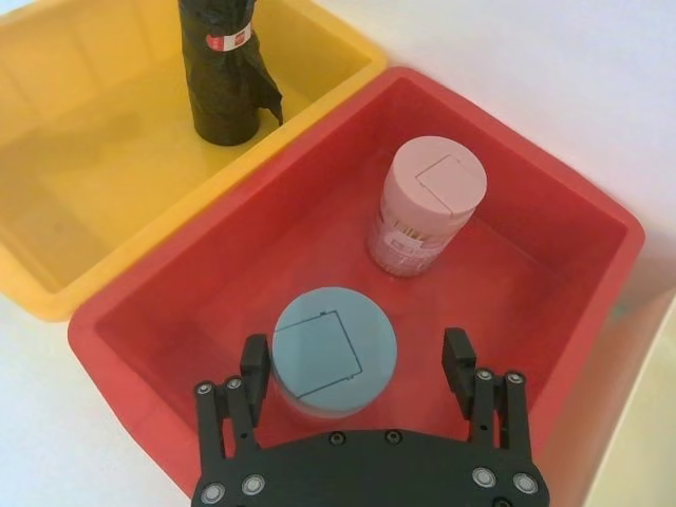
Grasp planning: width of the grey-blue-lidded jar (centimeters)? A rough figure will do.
5
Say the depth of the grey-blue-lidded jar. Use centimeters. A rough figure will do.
16
